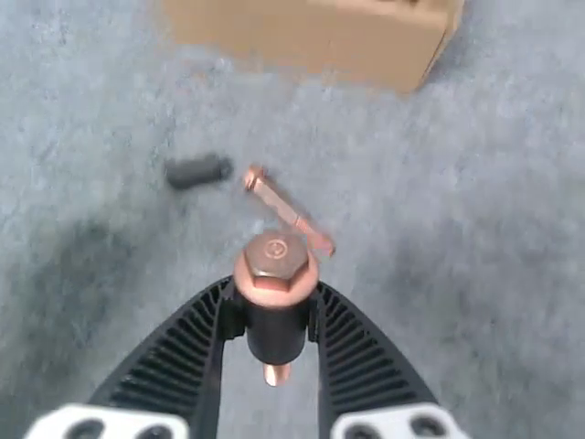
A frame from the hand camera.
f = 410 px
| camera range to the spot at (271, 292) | 11.0 cm |
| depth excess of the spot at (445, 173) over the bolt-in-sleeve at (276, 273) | 17.6 cm |
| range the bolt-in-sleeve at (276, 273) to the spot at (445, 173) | 21.0 cm |
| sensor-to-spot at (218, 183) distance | 27.6 cm |
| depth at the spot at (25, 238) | 26.1 cm |
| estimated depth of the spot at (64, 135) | 28.3 cm |
